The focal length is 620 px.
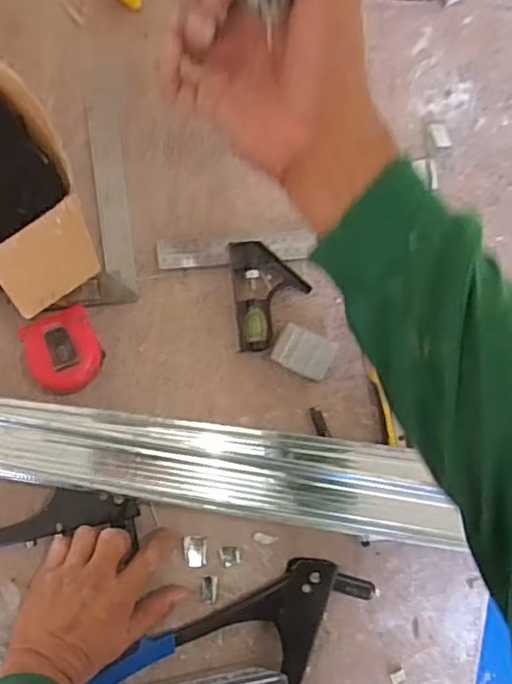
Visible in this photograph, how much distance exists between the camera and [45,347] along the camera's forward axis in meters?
0.504

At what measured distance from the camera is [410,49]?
0.660 meters

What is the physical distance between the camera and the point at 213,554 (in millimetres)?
536

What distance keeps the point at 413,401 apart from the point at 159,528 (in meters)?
0.260

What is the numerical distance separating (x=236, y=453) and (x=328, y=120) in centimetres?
25.2

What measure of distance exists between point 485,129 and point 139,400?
1.294 feet

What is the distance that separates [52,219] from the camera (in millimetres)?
485

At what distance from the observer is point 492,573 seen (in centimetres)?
34.7

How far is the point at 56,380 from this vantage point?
49.9 cm

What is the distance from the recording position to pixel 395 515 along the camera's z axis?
52.2cm

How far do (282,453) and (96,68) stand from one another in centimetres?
36.6

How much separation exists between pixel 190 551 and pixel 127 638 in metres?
0.097

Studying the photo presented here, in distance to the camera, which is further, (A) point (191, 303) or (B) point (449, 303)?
(A) point (191, 303)

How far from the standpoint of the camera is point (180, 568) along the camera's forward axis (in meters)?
0.525

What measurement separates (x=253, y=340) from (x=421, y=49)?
0.973 ft

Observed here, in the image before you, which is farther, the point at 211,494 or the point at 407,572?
the point at 407,572

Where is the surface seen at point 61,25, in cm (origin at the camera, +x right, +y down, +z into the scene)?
(-17.2, -25.4, 60.4)

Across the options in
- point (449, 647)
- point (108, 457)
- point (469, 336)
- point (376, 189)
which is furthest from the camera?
point (449, 647)

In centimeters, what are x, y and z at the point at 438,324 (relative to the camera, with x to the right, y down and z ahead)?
(9.5, -0.3, 36.7)

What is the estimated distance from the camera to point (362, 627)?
0.551m

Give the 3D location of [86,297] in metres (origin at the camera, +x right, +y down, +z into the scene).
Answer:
(-0.148, -0.033, 0.552)

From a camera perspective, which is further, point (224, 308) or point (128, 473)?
point (224, 308)

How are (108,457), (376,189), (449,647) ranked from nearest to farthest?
1. (376,189)
2. (108,457)
3. (449,647)
